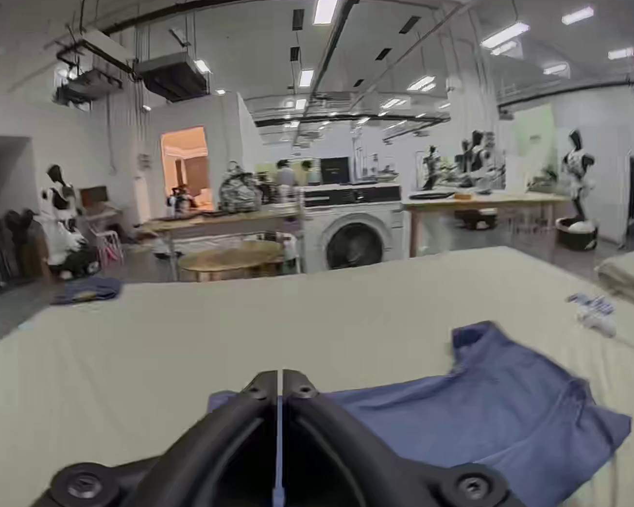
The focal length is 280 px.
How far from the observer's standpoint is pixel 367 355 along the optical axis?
535 millimetres

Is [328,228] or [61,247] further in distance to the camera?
[61,247]

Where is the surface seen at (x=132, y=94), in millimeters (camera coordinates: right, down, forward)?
(-3927, -3552, 4483)

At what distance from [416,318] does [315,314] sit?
26.1 centimetres

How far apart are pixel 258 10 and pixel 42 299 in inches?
283.24

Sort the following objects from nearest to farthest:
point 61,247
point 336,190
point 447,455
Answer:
point 447,455
point 336,190
point 61,247

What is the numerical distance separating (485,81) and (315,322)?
24.860 ft

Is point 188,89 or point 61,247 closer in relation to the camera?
point 61,247

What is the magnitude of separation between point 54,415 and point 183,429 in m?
0.270

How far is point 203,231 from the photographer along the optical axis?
151.8 centimetres

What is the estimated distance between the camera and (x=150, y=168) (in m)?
5.542

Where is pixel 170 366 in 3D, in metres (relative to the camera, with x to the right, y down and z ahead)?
(-0.296, 0.239, 0.486)

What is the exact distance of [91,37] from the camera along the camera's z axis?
207.1cm

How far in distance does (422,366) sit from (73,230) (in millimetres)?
4018

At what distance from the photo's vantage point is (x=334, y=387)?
1.478ft

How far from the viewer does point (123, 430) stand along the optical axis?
309 mm

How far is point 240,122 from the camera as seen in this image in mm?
5679

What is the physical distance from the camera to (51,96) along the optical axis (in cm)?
312.5

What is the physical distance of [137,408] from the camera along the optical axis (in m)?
0.363

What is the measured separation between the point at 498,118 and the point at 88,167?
939.6cm

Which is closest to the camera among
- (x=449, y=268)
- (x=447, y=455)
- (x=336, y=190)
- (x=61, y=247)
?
(x=447, y=455)

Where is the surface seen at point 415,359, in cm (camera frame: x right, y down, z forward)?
(20.1, 20.9, 51.0)

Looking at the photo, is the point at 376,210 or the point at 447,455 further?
the point at 376,210
